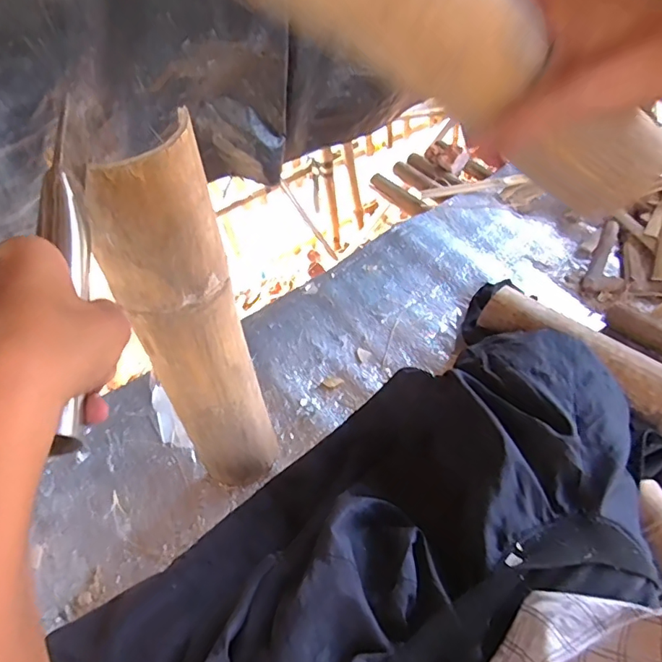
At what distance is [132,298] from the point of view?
1.549 feet

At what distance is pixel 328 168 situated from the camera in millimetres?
1577

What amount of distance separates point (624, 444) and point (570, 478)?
0.254 ft

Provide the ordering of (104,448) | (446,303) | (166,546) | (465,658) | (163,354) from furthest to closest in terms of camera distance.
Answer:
(446,303) → (104,448) → (166,546) → (163,354) → (465,658)

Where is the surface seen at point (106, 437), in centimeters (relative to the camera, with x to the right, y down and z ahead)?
(-35.9, 17.1, 81.1)

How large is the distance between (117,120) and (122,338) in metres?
0.967

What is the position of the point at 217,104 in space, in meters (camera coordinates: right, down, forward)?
(-0.255, -0.510, 1.141)

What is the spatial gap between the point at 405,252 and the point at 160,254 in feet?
2.231

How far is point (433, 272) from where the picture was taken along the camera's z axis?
3.282 feet

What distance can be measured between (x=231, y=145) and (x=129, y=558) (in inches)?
36.58

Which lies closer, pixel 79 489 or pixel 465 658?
pixel 465 658

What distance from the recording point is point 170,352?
0.532 metres

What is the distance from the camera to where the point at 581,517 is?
0.522 m

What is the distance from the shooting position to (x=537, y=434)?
56.5 centimetres

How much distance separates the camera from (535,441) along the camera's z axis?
56.4 centimetres

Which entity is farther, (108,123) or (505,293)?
(108,123)

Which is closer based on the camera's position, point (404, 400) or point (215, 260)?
point (215, 260)

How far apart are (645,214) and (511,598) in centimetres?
87.5

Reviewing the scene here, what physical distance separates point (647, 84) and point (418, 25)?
11.5 centimetres

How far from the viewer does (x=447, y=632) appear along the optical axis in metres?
0.458

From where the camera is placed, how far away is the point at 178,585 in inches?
22.29

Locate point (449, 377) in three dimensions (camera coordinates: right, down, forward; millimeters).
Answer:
(152, 60, 653)

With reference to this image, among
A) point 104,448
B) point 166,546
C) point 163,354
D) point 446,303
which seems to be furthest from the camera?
point 446,303
